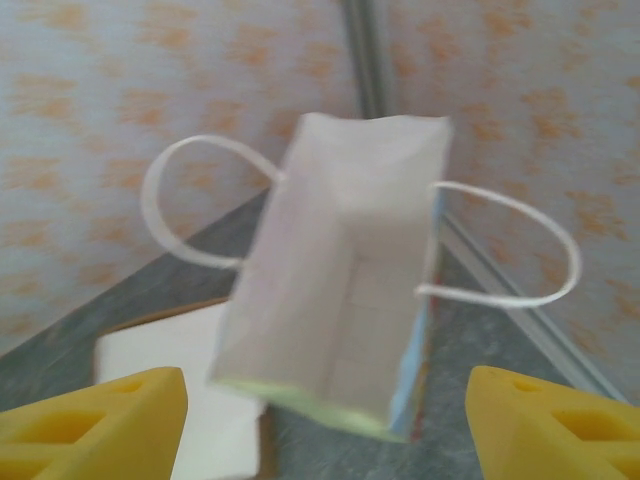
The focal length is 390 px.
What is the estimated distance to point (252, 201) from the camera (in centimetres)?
63.0

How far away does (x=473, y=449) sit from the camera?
0.404m

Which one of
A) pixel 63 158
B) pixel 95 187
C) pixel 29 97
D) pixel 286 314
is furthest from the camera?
pixel 95 187

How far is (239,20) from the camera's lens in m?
0.426

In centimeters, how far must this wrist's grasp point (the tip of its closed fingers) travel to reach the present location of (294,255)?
23.3

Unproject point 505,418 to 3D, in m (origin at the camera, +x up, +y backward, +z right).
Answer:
(-0.035, -0.075, 0.035)

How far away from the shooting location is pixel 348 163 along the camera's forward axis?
35.1cm

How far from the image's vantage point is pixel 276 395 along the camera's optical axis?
0.226m

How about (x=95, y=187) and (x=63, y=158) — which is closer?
(x=63, y=158)

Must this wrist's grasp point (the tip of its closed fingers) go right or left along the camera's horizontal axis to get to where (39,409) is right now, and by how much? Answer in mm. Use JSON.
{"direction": "left", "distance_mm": 51}

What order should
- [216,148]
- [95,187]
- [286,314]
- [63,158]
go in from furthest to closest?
[216,148] → [95,187] → [63,158] → [286,314]

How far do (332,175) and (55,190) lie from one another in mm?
339

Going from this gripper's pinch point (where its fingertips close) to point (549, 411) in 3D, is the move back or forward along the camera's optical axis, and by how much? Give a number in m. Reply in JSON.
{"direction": "back", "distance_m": 0.025}

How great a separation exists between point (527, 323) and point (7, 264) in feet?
2.158

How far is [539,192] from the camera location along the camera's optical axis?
385 mm

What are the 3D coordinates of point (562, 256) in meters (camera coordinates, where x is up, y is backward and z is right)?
(-0.021, -0.409, 0.252)

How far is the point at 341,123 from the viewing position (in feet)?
1.006

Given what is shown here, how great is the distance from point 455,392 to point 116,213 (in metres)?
0.483

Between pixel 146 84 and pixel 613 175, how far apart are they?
45.2cm

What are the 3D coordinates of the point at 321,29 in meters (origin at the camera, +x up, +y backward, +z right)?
(0.256, -0.481, -0.003)

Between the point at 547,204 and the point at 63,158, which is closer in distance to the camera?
the point at 547,204

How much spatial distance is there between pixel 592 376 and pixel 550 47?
368 mm

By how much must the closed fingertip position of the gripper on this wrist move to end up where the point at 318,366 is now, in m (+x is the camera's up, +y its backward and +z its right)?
(-0.108, -0.337, -0.006)

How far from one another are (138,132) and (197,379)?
0.989 feet

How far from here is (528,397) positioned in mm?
73

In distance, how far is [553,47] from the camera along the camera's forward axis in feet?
0.923

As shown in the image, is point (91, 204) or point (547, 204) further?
point (91, 204)
